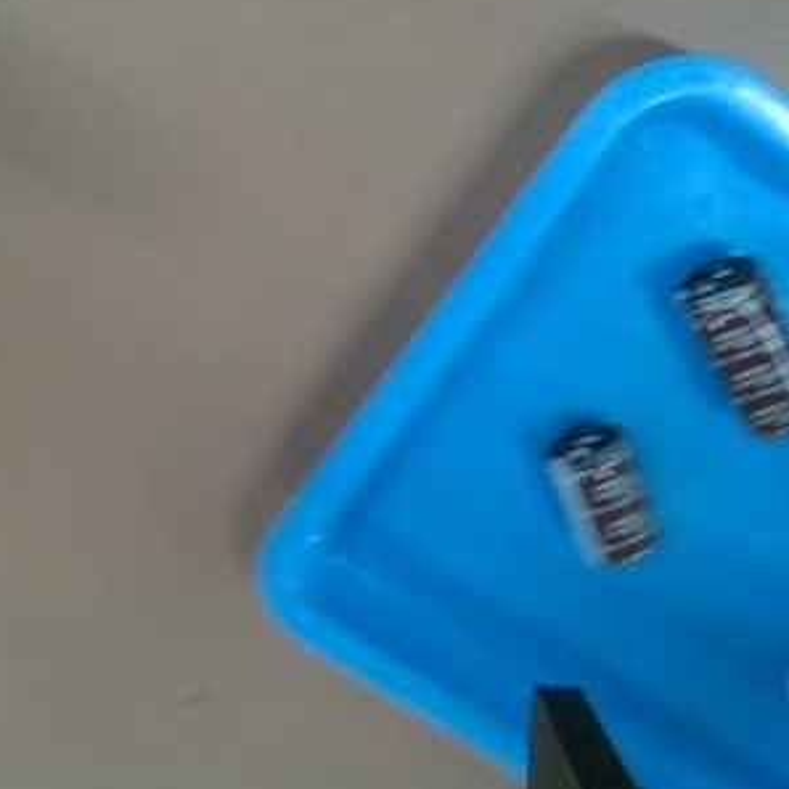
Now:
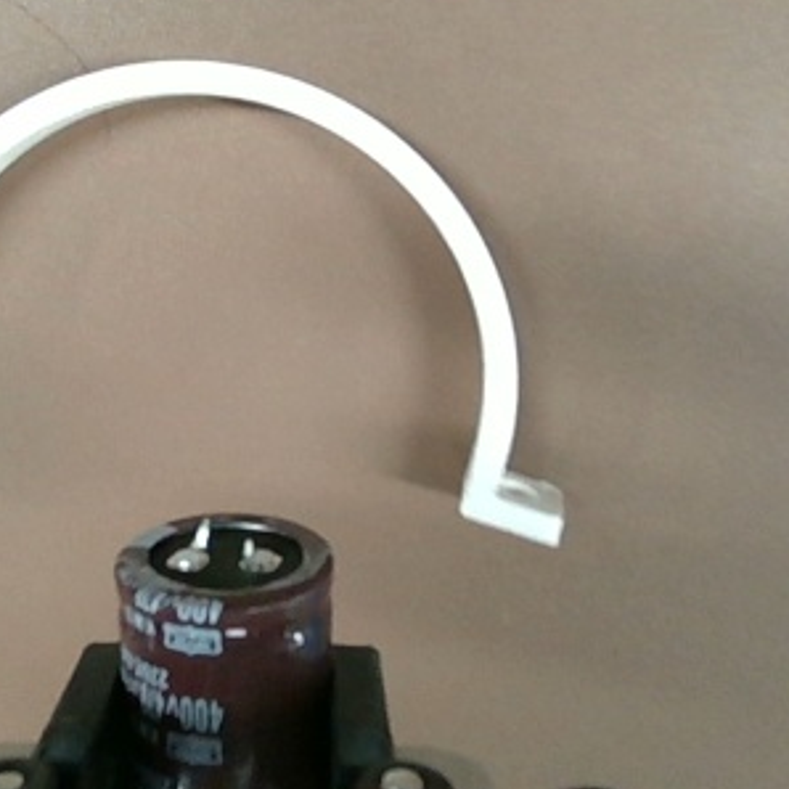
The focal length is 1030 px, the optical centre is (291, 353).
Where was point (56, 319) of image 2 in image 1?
out of view
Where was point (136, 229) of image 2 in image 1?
out of view
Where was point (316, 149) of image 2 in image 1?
out of view
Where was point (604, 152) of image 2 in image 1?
out of view
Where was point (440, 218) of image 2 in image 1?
out of view
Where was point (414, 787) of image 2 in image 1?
on the gripper
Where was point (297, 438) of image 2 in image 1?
out of view
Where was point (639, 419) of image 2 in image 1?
out of view
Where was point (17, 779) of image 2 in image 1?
on the gripper
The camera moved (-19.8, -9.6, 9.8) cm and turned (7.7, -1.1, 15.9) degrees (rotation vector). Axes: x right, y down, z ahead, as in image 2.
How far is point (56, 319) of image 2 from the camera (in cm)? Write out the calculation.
Same point in image 1: out of view, so can't triangulate
Depth ≈ 27.3 cm
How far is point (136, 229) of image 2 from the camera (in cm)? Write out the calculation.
Same point in image 1: out of view, so can't triangulate
Depth ≈ 26.7 cm
